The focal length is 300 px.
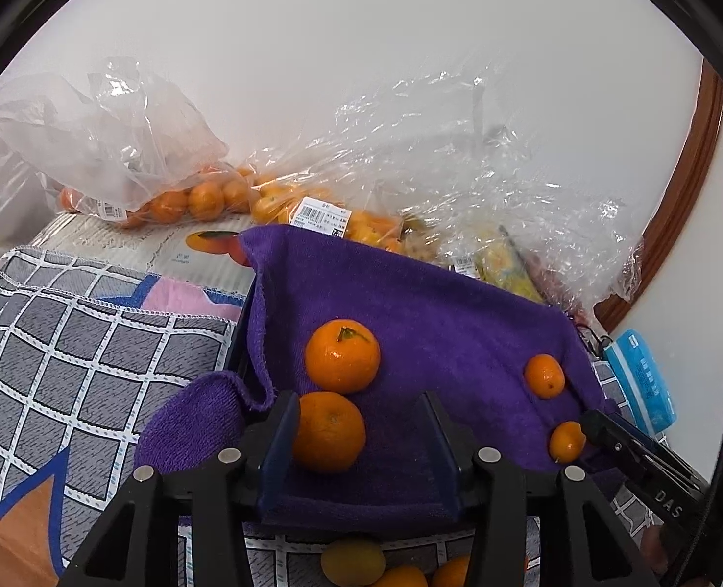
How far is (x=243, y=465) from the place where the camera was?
67 mm

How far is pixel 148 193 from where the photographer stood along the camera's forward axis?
16.1 cm

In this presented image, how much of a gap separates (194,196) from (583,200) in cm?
40.0

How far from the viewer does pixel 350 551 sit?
0.09 m

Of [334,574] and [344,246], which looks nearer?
[334,574]

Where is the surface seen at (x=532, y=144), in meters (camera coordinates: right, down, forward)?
(0.238, -0.215, 0.337)

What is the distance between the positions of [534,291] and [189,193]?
1.316ft

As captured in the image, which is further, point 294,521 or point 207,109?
point 207,109

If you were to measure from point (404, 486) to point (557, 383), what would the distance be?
0.17 metres

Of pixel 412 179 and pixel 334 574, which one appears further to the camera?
pixel 412 179

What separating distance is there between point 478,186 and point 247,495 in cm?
35.0

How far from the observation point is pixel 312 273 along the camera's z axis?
0.776 feet

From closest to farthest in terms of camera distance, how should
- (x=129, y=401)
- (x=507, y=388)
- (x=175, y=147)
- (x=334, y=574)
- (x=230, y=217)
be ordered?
(x=334, y=574)
(x=129, y=401)
(x=175, y=147)
(x=507, y=388)
(x=230, y=217)

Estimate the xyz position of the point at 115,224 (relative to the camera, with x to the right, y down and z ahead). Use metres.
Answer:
(-0.251, -0.078, 0.228)

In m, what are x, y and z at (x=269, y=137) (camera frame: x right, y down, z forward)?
(-0.108, -0.188, 0.313)

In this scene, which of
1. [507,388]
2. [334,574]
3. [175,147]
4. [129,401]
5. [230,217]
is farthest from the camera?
[230,217]

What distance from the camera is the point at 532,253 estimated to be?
0.32 m

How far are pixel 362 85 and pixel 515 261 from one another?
270 millimetres

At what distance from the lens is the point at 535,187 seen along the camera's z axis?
0.952ft

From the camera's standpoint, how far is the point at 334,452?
120 mm

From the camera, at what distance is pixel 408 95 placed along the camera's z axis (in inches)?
9.67

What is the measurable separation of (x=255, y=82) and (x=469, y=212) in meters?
0.29

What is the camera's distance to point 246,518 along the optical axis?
0.185 feet
